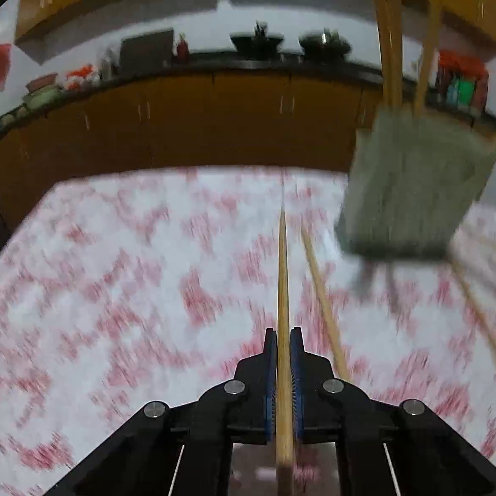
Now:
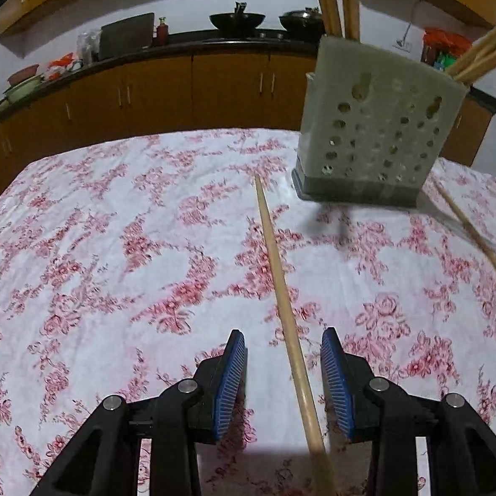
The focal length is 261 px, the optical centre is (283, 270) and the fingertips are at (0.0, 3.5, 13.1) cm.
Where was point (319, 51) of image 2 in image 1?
[375, 130]
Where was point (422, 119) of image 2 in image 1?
[457, 185]
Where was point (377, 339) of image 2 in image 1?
[411, 388]
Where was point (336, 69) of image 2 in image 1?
[387, 147]
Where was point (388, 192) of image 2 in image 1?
[422, 247]
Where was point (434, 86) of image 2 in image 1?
[469, 156]
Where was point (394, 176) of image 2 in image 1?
[428, 234]
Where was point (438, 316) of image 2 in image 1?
[459, 365]
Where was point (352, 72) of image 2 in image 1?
[402, 147]
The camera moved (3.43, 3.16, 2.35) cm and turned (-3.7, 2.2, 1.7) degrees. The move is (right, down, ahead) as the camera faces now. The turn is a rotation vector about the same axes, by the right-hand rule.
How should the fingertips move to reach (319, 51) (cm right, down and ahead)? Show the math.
Same point in image 1: (375, 130)
Lens distortion: too large to triangulate
Depth by eye ~ 13.3 cm
Right of the camera ~ 2.5 cm
Down from the camera ~ -15.4 cm
Offset = (right, down, depth) - fingertips = (2.5, -15.4, 13.3) - (0.0, 3.5, 13.1) = (2.5, -18.9, 0.2) cm
Would the fingertips close on that exact spot? no
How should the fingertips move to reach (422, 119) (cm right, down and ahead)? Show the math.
Same point in image 1: (457, 185)
Lens distortion: too large to triangulate
Depth by eye ~ 16.8 cm
Right of the camera ~ 11.7 cm
Down from the camera ~ -12.7 cm
Offset = (right, down, depth) - fingertips = (11.7, -12.7, 16.8) - (0.0, 3.5, 13.1) = (11.7, -16.2, 3.7) cm
Would the fingertips close on that exact spot? no
